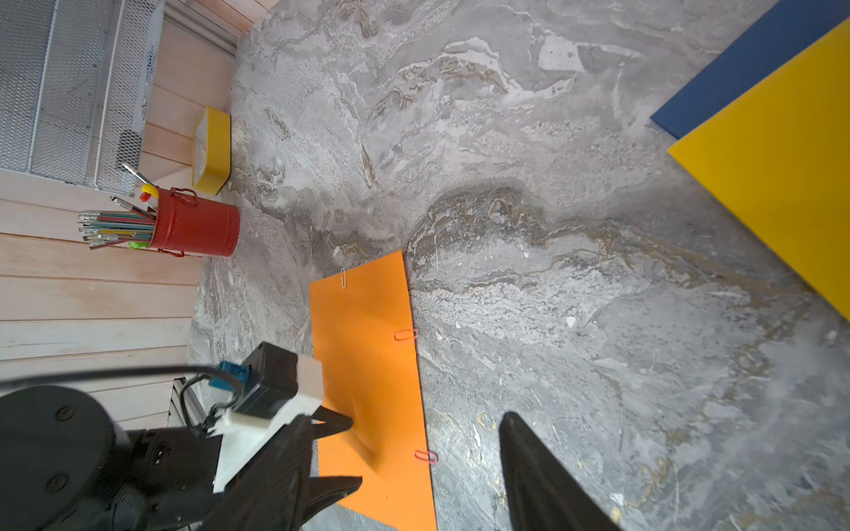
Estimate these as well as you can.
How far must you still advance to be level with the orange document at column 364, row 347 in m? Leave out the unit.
0.165
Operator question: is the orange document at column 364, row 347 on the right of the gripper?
No.
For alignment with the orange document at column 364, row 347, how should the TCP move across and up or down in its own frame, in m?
left 0.045; down 0.114
